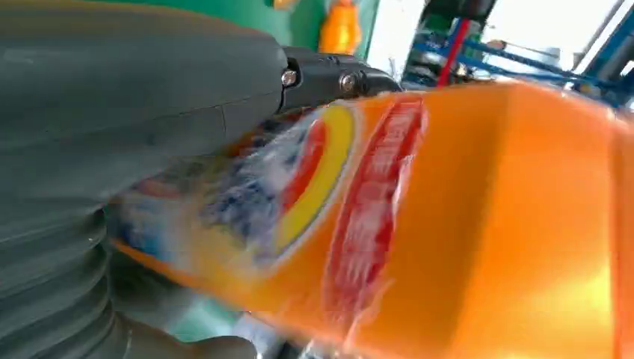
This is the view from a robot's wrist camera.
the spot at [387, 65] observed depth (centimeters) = 92
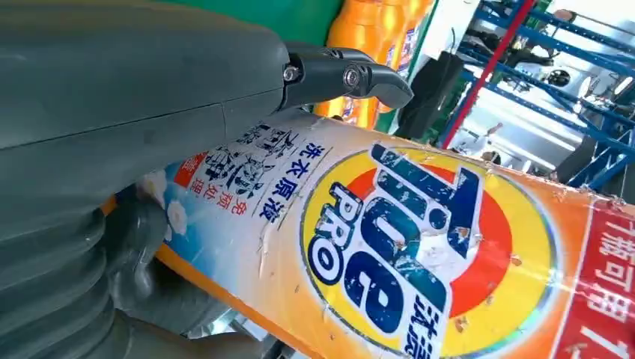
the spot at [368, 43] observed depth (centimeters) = 43
